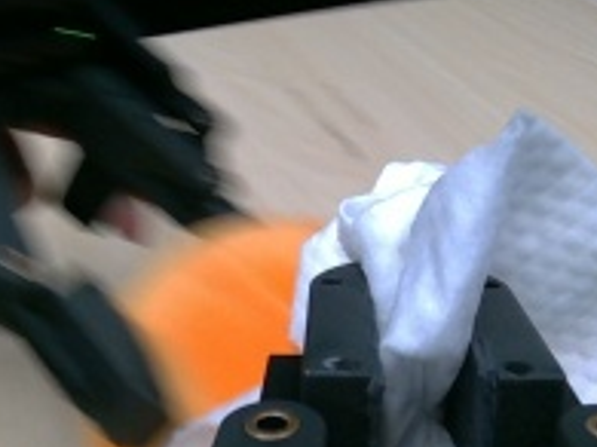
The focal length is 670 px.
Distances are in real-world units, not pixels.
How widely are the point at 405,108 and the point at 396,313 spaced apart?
36.7 centimetres

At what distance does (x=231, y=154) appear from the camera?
0.389 meters

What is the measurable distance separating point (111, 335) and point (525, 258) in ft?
0.273

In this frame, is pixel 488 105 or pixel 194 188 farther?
pixel 488 105

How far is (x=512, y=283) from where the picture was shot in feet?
0.341

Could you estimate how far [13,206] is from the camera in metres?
0.145

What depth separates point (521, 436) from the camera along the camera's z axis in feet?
0.227

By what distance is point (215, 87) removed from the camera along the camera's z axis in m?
0.452

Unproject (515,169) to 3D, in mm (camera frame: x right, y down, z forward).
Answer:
(31, -7, 93)

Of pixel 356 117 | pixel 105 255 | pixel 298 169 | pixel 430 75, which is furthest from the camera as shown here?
pixel 430 75

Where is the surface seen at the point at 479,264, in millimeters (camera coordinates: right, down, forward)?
(23, 5, 82)

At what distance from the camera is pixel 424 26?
543mm

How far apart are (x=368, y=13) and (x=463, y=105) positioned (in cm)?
15.8

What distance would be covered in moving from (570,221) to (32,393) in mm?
222

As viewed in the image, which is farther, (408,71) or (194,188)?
(408,71)

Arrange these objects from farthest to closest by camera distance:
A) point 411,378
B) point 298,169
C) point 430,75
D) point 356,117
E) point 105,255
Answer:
point 430,75, point 356,117, point 298,169, point 105,255, point 411,378

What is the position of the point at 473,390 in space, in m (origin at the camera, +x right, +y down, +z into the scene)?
(0.020, 0.019, 0.074)

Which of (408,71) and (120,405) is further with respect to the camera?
(408,71)

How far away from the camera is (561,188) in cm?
9.6

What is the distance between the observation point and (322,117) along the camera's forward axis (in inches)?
16.64

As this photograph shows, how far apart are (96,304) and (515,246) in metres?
0.085

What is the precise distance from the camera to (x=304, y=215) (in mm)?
344

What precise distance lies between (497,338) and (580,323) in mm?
38
